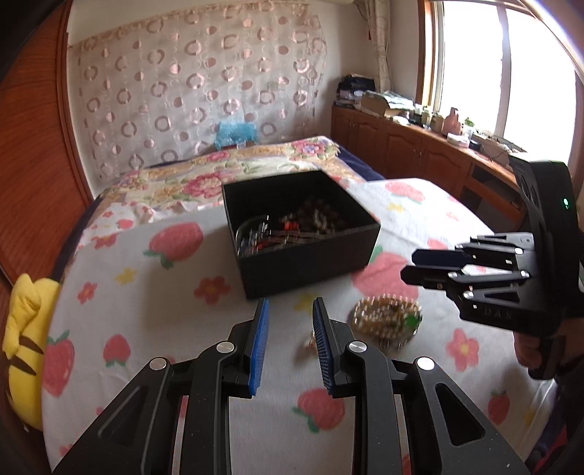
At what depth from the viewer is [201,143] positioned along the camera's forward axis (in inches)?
68.87

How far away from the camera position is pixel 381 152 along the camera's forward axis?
156.0cm

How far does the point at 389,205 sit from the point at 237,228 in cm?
23.0

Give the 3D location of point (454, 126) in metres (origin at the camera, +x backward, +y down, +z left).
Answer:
(-1.062, -0.832, -1.111)

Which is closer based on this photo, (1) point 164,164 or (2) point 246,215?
(2) point 246,215

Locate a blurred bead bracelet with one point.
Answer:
(387,318)

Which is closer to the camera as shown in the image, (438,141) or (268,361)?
(268,361)

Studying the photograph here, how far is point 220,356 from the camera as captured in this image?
0.236ft

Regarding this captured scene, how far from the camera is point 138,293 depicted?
0.639 ft

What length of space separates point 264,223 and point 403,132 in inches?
60.75

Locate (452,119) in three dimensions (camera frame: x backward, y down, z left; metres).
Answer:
(-1.060, -0.887, -1.103)

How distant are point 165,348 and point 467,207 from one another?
1.634 metres

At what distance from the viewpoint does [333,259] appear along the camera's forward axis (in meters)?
0.195

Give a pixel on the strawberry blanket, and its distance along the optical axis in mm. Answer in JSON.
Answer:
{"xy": [153, 314], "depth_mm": 179}

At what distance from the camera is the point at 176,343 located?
160 millimetres

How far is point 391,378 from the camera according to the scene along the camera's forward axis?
0.204ft

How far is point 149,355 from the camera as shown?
0.486 ft

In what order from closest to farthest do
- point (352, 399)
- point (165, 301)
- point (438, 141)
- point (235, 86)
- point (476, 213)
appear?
point (352, 399), point (165, 301), point (438, 141), point (476, 213), point (235, 86)

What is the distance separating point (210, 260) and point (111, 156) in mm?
2107
